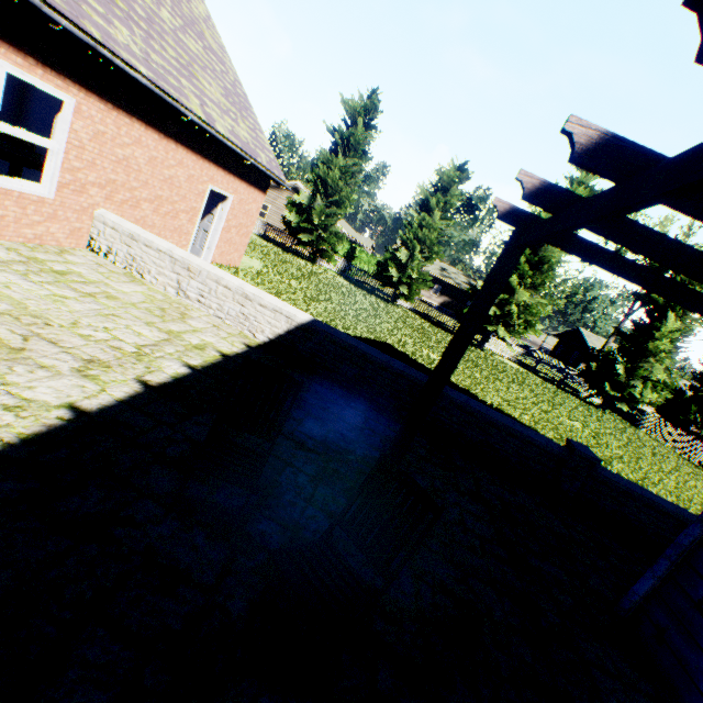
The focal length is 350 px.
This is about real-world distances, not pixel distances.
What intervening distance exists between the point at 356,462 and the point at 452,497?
4.55 feet

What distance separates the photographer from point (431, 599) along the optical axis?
292 cm

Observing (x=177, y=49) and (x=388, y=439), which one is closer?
(x=388, y=439)

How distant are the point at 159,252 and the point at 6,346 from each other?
12.3 feet

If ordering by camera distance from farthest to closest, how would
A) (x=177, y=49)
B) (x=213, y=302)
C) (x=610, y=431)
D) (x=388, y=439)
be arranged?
(x=610, y=431)
(x=177, y=49)
(x=213, y=302)
(x=388, y=439)

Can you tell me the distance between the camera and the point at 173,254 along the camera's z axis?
6566 millimetres

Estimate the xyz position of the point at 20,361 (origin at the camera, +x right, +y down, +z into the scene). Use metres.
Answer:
(-3.09, 0.10, 3.28)

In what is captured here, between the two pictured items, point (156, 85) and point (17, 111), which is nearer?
point (156, 85)

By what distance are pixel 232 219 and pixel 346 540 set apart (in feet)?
34.6

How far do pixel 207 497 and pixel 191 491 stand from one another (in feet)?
0.42

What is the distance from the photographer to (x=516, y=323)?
24.5 metres

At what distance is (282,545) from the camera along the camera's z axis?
2.75 metres

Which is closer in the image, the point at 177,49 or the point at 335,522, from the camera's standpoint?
the point at 335,522

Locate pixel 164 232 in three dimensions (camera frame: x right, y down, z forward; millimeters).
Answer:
(-4591, -2922, 8617)

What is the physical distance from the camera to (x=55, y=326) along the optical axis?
159 inches

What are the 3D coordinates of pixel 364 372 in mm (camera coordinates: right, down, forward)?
(229, 388, 6371)

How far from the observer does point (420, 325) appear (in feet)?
70.8

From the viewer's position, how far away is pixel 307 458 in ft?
12.9

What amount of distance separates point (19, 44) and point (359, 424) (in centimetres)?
683

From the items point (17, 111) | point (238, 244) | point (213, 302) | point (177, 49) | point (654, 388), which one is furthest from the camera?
point (654, 388)

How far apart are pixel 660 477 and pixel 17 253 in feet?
59.9

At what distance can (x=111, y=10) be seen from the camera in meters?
5.85

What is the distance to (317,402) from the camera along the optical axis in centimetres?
533
